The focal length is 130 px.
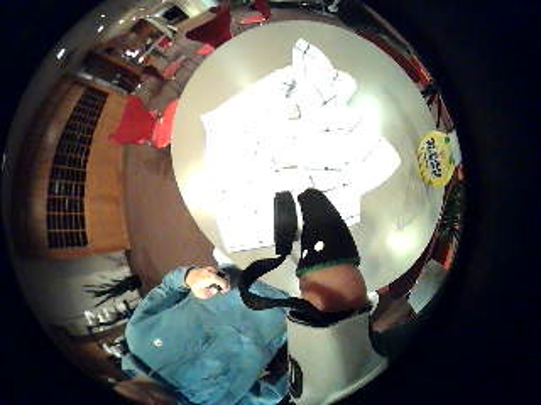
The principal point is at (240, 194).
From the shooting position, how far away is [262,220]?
0.220m

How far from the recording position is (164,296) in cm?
35.6

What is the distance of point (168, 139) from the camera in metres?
0.810

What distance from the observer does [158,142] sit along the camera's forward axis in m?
0.865

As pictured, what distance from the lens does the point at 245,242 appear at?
0.231 meters
